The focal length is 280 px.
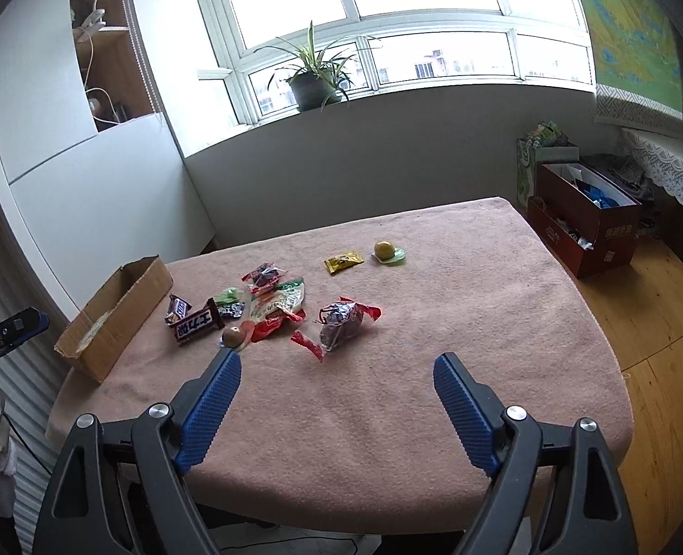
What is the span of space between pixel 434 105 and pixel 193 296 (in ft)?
2.605

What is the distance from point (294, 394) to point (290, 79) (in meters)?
0.828

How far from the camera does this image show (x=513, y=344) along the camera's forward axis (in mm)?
213

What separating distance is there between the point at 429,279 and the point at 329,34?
1.499 metres

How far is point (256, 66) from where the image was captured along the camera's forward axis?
1195mm

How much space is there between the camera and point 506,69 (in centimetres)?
109.0

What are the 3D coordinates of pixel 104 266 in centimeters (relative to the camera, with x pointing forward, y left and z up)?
(50.5, 56.9, 2.5)

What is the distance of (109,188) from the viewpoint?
524 millimetres

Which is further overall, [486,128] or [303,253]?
[486,128]

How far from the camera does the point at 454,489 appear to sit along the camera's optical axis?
141 millimetres

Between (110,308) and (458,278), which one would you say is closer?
(458,278)

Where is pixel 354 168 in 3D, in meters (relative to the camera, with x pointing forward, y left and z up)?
(0.832, -0.041, 0.337)

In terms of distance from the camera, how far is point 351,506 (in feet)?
0.495

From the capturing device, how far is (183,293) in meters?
0.440

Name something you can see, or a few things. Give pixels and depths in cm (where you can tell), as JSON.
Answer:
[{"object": "red-ended candy", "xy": [341, 327], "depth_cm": 25.8}, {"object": "white cabinet", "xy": [80, 180]}, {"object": "cardboard box", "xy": [117, 304]}, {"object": "yellow packet", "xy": [343, 261], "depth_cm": 37.7}, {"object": "dark chocolate bar", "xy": [195, 326], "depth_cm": 32.9}, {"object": "round brown sweet", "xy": [233, 336], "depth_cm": 30.3}]

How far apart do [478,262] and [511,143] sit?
27.49 inches

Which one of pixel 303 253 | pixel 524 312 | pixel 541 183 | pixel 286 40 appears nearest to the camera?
pixel 524 312

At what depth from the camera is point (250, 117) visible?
4.491 feet
